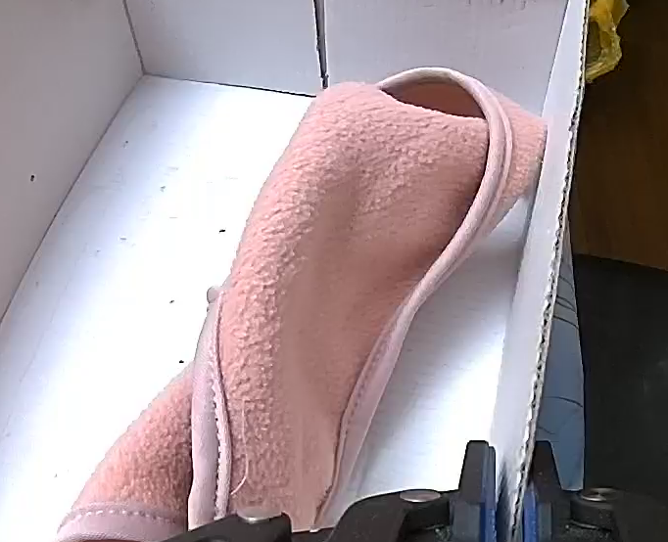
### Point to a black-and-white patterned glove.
Not in the image

### How far from the camera would you say the pink fleece cloth near (357, 240) is, in cm? No need to be exact. Say it as you would aloud.
Twenty-one centimetres

